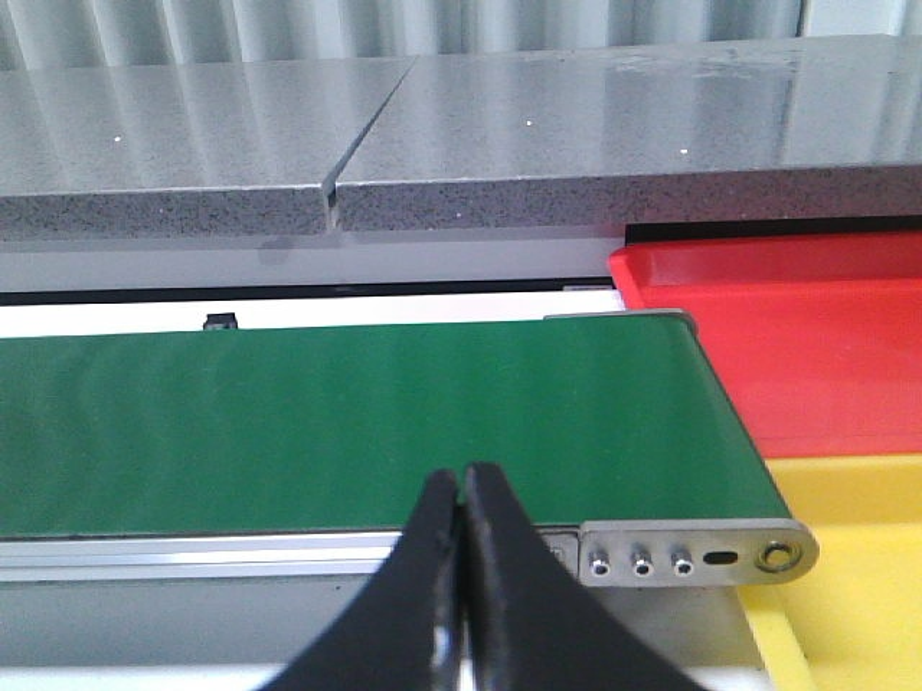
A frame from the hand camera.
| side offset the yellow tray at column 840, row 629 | Right by 14.9 cm. |
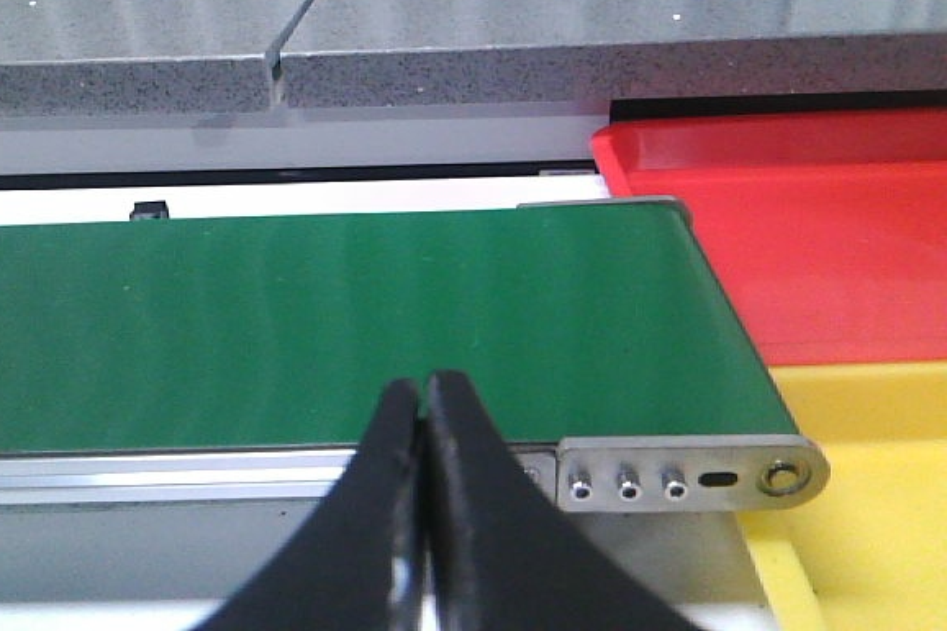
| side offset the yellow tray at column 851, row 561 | Right by 14.8 cm. |
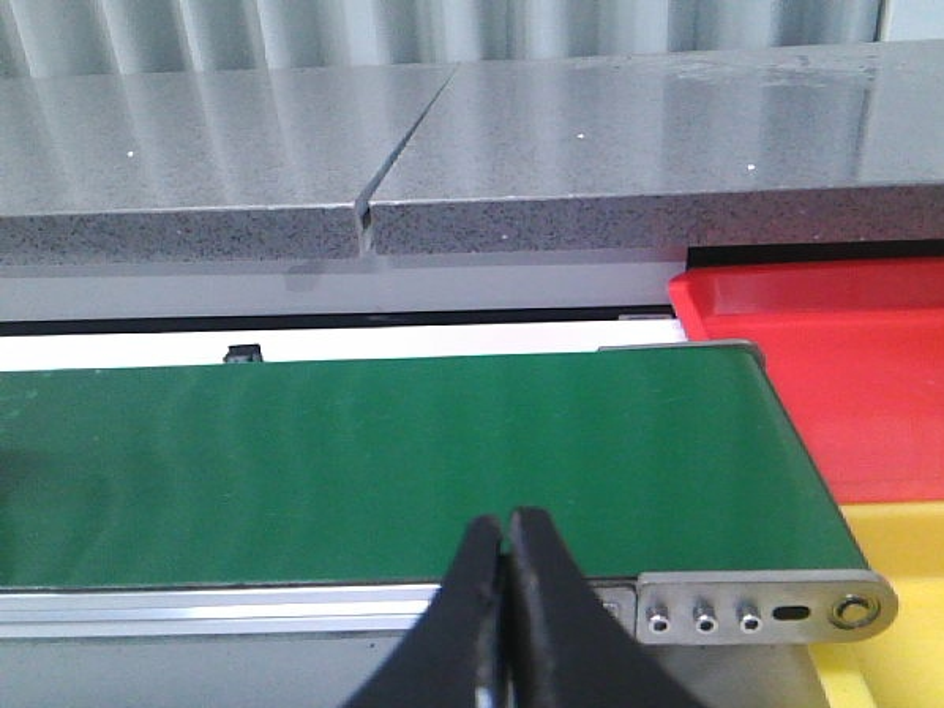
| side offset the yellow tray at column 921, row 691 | Right by 15.0 cm. |
